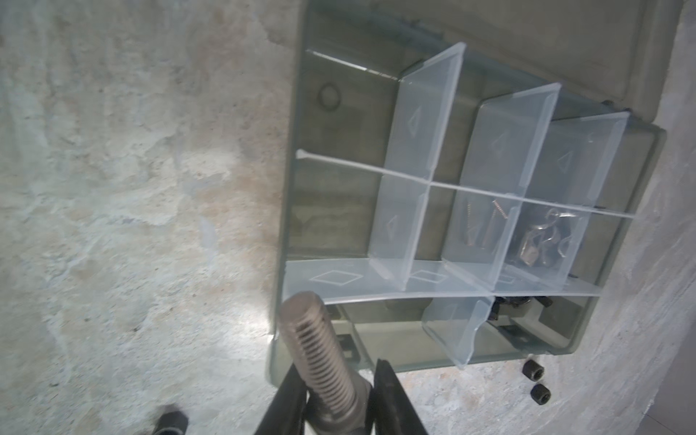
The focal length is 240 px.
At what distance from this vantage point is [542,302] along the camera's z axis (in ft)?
0.860

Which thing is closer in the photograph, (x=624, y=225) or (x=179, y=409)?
(x=179, y=409)

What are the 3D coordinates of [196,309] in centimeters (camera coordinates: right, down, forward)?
(-9.9, 5.2, 17.4)

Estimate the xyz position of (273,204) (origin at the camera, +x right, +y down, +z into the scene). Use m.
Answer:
(-0.044, -0.018, 0.170)

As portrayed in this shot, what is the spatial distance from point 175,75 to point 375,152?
0.425ft

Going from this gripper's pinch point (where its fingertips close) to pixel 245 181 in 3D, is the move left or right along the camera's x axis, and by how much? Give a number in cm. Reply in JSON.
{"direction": "left", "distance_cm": 5.9}

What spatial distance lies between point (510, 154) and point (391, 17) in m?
0.114

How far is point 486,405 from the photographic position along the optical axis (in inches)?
12.23

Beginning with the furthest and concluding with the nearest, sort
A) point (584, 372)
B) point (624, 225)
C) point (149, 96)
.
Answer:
1. point (584, 372)
2. point (624, 225)
3. point (149, 96)

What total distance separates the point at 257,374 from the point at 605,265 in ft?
1.063

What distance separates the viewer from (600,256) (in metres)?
0.227

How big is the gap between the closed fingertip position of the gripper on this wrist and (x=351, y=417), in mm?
22

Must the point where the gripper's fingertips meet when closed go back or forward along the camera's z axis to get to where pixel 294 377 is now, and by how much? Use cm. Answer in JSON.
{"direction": "back", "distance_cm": 2.0}

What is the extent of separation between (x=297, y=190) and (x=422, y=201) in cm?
8.4

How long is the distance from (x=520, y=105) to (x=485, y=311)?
5.20 inches

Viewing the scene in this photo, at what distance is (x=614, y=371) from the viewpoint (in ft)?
1.272

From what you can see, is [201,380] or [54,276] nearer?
[54,276]

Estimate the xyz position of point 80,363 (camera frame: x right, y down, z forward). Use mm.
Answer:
(-170, 81, 161)

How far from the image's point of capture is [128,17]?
126mm

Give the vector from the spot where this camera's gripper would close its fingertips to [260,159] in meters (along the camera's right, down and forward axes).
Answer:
(-0.049, -0.095, 0.066)

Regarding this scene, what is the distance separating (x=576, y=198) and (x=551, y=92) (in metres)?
0.090

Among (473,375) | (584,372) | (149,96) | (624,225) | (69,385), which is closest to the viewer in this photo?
(149,96)

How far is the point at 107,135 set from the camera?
0.443 ft

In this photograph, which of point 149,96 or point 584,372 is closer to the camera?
point 149,96

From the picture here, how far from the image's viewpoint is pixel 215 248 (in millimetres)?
167

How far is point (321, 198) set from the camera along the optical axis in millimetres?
177

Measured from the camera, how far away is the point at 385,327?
0.734 feet
